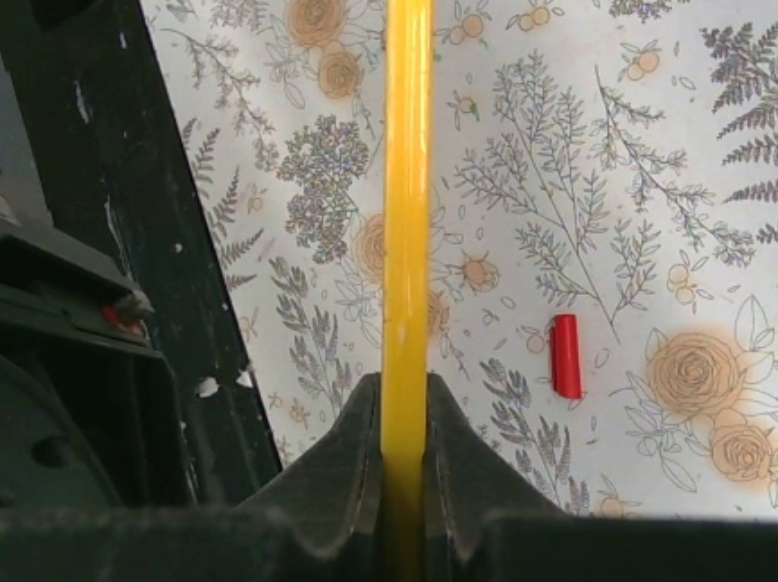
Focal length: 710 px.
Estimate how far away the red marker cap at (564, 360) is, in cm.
35.1
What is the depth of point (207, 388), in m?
0.439
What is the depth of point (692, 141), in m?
0.335
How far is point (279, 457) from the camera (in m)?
0.418
